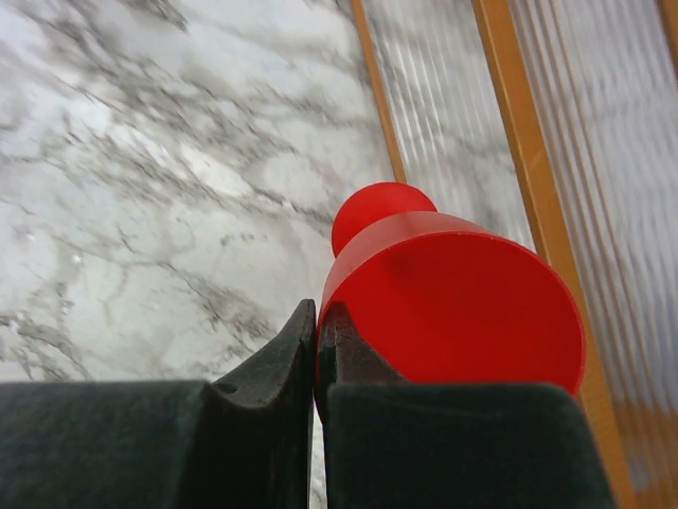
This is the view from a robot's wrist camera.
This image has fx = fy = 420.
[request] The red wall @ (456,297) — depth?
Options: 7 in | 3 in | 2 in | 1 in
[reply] 7 in
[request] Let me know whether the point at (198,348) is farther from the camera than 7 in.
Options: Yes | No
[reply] Yes
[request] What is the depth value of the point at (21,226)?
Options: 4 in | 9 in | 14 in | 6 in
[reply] 14 in
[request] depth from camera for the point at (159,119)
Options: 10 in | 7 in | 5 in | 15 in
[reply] 15 in
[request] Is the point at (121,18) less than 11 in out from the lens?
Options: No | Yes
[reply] No
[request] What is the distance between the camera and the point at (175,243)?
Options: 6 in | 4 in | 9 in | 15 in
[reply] 15 in
